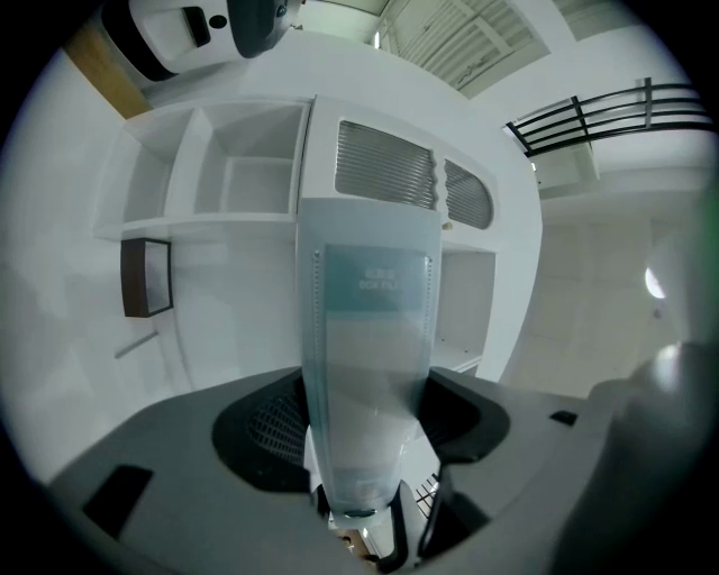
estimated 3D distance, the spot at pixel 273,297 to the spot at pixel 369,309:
0.511 m.
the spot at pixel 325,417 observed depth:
0.069 m.
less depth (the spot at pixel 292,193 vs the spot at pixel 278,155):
The spot at pixel 292,193.
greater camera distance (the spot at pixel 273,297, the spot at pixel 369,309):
The spot at pixel 273,297.
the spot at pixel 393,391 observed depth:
0.070 m.
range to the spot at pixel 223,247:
0.415 m.
